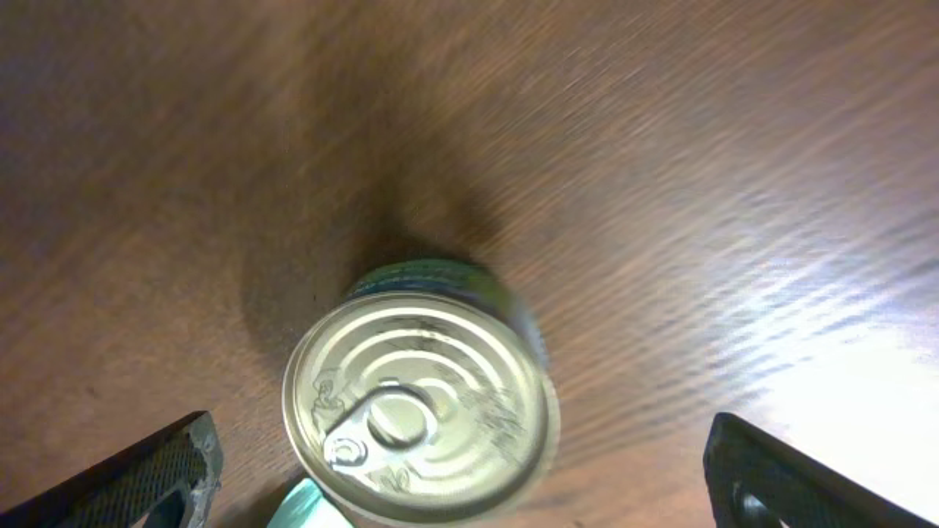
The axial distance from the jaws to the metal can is 3 cm.
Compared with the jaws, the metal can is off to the left.
